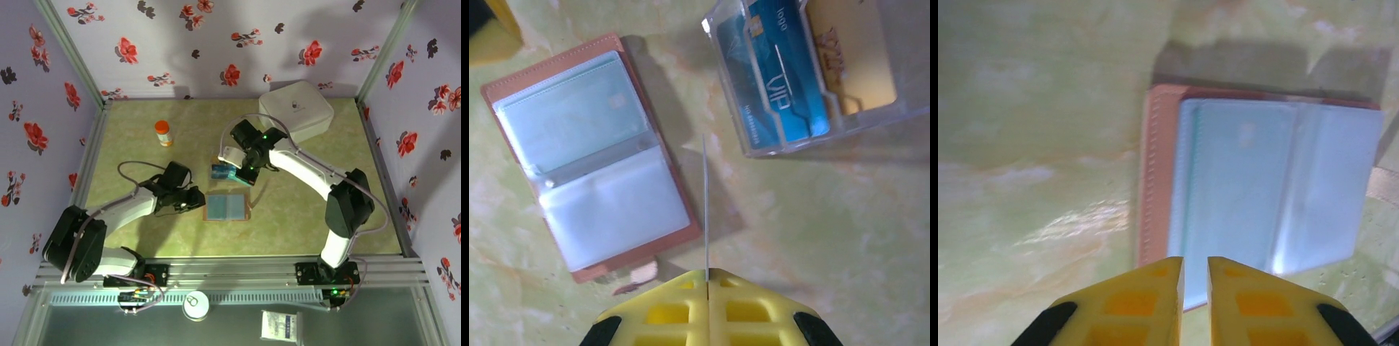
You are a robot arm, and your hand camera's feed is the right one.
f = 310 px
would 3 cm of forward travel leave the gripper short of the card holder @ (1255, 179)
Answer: Yes.
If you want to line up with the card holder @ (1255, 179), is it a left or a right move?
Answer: right
